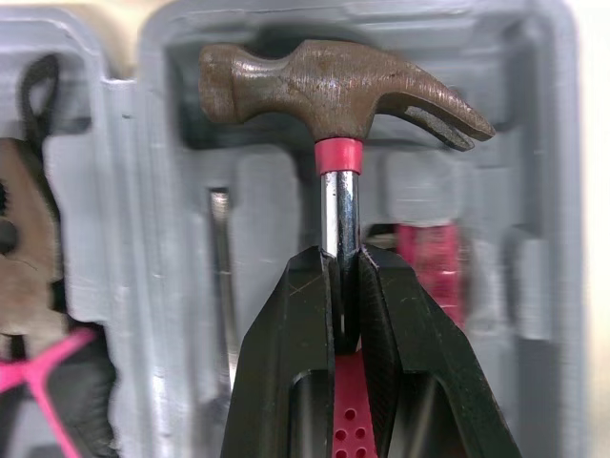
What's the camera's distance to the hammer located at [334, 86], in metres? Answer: 0.091m or so.
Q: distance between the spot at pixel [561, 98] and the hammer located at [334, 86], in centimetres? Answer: approx 6.7cm
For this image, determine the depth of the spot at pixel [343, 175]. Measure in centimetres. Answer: Depth: 9.6cm.
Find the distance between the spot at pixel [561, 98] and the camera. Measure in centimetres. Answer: That's 10.5cm.
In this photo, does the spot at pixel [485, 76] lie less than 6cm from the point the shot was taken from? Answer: no
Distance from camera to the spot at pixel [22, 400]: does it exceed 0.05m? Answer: yes
